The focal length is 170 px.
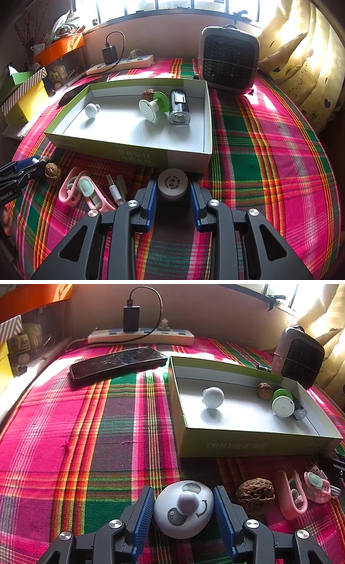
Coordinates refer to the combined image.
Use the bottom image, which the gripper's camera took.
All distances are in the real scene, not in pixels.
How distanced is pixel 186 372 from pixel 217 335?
1.310 feet

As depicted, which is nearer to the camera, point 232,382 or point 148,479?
point 148,479

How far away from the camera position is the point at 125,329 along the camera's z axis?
368 mm

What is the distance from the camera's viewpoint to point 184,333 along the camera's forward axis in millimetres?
388

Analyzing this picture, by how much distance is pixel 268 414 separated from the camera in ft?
0.72

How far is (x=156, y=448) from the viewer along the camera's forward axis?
0.16m

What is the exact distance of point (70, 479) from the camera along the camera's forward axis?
0.12 metres

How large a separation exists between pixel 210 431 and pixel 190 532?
0.07 meters

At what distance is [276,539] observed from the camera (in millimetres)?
58

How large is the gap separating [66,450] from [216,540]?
0.15m

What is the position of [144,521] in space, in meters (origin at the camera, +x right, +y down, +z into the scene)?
(-0.016, 0.053, 0.084)

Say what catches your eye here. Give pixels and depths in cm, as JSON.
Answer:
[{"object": "black phone", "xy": [118, 364], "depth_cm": 25.6}, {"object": "walnut", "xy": [255, 496], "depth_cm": 10.5}, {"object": "white panda-faced round toy", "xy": [184, 513], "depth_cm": 9.5}, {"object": "box", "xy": [239, 444], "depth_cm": 14.1}]

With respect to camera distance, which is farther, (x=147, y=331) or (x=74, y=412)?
(x=147, y=331)

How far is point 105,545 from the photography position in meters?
0.06

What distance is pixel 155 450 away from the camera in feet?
0.51

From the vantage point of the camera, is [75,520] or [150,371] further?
[150,371]

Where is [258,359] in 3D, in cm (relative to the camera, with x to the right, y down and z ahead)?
(24.0, -19.4, 43.3)

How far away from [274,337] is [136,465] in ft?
2.28
